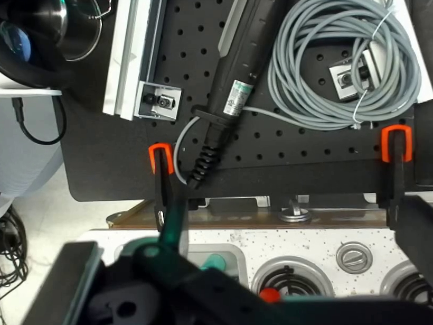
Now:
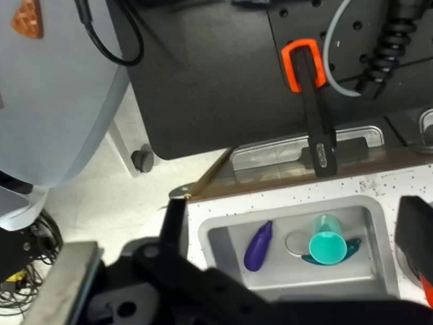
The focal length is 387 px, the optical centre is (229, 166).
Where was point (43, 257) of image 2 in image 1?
[6, 253]
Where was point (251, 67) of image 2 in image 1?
[134, 152]
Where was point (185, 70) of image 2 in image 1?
[94, 145]
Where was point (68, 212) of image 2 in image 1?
[35, 215]
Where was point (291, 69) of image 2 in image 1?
[153, 160]
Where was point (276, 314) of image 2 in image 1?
on the gripper
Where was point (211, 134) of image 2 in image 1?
[109, 189]
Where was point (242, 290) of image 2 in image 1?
on the gripper
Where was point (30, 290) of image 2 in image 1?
out of view
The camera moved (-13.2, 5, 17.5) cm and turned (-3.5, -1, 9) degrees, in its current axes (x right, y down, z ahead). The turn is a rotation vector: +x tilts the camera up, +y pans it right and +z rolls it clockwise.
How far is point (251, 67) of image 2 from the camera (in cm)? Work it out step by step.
Same point in image 1: (134, 152)
Lens distortion: small
Without the rotation = (134, 152) rotated by (3.5, 1, -9) degrees = (138, 143)
Disparity in x = 138 - 251 = -113 px
Pixels from centre = 138 - 229 = -91 px
Depth = (focal length * move right - pixels from centre * move ahead) / disparity = (387 * (-13.2) - (-91) * 17.5) / (-113) = (-5108.4 - (-1592.5)) / (-113) = -3515.9 / (-113) = 31.1 cm
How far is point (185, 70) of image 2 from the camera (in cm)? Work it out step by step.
Same point in image 1: (94, 145)
Lens distortion: small
Without the rotation = (94, 145) rotated by (3.5, 1, -9) degrees = (98, 142)
Disparity in x = 98 - 185 = -87 px
Pixels from centre = 98 - 229 = -131 px
Depth = (focal length * move right - pixels from centre * move ahead) / disparity = (387 * (-13.2) - (-131) * 17.5) / (-87) = (-5108.4 - (-2292.5)) / (-87) = -2815.9 / (-87) = 32.4 cm
